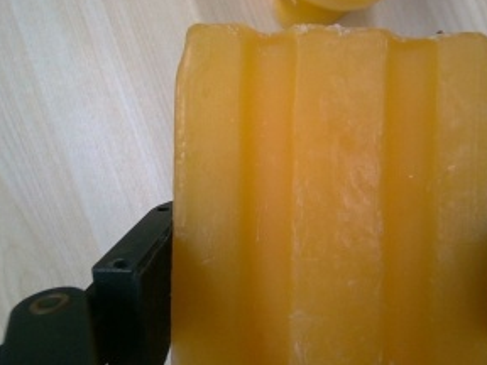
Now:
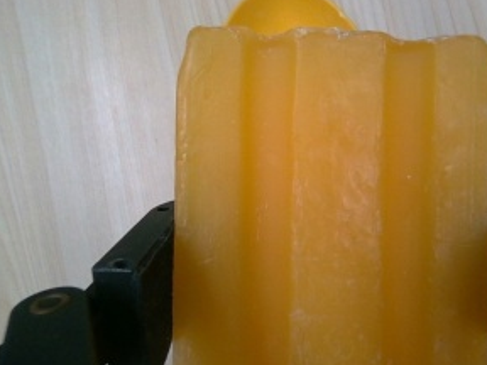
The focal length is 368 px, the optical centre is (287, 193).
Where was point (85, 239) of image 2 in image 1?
[71, 85]
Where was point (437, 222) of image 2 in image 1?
moved
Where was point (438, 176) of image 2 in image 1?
moved
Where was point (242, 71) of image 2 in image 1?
moved
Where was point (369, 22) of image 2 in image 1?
out of view
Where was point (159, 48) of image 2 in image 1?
out of view
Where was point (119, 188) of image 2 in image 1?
[102, 20]
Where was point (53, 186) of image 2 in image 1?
[23, 29]
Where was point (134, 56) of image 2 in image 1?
out of view
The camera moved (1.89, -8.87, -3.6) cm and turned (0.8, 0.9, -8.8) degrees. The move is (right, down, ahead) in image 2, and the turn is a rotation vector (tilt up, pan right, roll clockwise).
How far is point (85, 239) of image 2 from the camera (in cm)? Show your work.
Same point in image 1: (71, 85)
Lens distortion: small
Corrected for the turn = (71, 85) rotated by (-0.8, -0.9, 8.8) degrees = (83, 57)
Disparity in y = 57 - 239 = -182 px
Pixels from centre = 57 - 193 = -136 px
Depth = (focal length * move down - pixels from centre * move ahead) / disparity = (368 * (-8.87) - (-136) * (-3.6)) / (-182) = (-3264.16 - 489.6) / (-182) = -3753.76 / (-182) = 20.6 cm
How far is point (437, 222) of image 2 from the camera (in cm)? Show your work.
Same point in image 1: it moved, so can't triangulate
Depth by eye ≈ 7.4 cm
